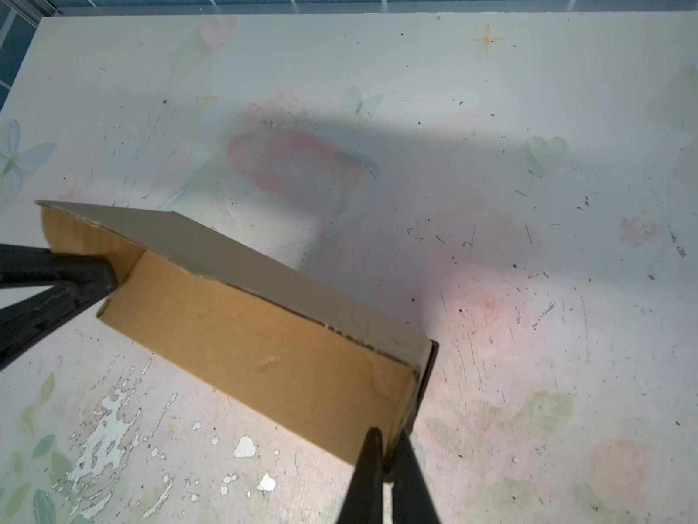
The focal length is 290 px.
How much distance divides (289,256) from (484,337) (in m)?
0.201

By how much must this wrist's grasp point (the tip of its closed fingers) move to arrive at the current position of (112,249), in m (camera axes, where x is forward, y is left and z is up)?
(0.051, 0.113, 0.059)

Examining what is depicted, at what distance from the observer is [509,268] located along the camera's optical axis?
252 mm

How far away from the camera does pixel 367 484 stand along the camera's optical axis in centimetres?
6.8

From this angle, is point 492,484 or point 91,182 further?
point 91,182

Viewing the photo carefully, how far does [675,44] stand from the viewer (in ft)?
0.850

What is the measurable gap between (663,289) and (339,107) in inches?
13.71

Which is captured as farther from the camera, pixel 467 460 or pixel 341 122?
pixel 341 122

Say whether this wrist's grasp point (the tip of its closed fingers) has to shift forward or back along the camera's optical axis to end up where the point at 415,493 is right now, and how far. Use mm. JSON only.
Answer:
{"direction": "back", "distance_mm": 28}

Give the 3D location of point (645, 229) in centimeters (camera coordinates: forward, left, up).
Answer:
(22.9, -25.7, 2.7)

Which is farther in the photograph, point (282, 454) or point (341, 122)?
point (341, 122)

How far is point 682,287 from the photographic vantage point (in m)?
0.212

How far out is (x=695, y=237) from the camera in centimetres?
21.8

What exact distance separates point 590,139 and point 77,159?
595mm

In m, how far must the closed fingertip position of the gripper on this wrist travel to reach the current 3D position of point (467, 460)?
0.188

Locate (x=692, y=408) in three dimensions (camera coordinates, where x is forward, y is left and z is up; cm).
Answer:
(19.3, -26.3, -10.5)

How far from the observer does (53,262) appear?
0.430 ft

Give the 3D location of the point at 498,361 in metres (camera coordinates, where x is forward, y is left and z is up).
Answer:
(0.237, -0.128, -0.080)

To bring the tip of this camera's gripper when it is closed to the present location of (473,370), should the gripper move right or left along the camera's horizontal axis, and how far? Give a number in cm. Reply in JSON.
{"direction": "right", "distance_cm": 9.8}

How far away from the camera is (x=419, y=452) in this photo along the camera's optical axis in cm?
23.8

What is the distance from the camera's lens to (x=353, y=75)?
0.346 metres

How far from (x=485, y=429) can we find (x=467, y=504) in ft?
0.182

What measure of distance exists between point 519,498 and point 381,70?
15.97 inches

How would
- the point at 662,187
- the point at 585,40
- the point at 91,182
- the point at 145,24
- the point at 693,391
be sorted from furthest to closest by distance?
the point at 145,24, the point at 91,182, the point at 585,40, the point at 662,187, the point at 693,391

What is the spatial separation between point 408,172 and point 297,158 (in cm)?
12.5

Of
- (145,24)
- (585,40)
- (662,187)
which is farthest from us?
(145,24)

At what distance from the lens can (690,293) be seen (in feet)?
0.688
